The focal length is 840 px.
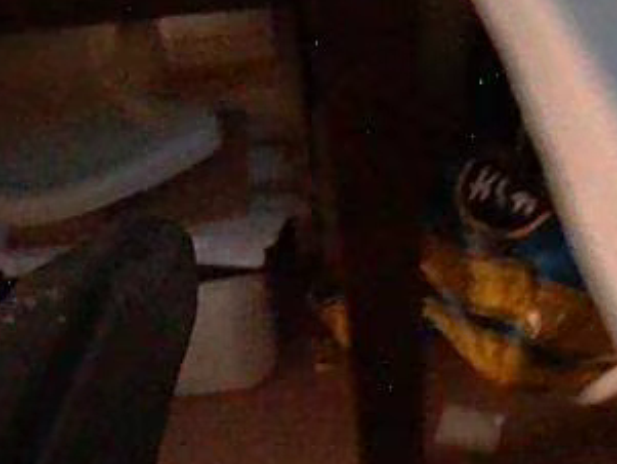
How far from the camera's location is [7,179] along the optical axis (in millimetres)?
891

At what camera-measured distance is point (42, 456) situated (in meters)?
0.065

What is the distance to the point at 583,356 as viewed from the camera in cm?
79.4

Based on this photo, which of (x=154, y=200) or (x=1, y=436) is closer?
(x=1, y=436)

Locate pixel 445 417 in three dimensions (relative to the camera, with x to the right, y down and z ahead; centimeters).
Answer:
(15.6, 21.2, 95.8)

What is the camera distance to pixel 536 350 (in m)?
0.812

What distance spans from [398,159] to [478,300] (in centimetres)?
35.5

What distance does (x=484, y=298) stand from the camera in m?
0.834

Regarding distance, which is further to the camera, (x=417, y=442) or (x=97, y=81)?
(x=97, y=81)

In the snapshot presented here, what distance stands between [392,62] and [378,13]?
0.034m

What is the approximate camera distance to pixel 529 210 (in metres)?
0.837

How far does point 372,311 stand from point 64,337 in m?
0.571

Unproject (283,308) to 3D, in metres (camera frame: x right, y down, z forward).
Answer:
(-0.028, 0.087, 0.965)

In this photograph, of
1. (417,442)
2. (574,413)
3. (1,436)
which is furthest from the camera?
(574,413)

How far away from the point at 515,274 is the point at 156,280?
0.767 m

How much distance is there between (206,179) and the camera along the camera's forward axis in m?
0.902

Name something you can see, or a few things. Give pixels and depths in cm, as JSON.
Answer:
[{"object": "white plastic tub", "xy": [78, 144], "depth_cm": 91.8}]

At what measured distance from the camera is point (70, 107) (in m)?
0.961
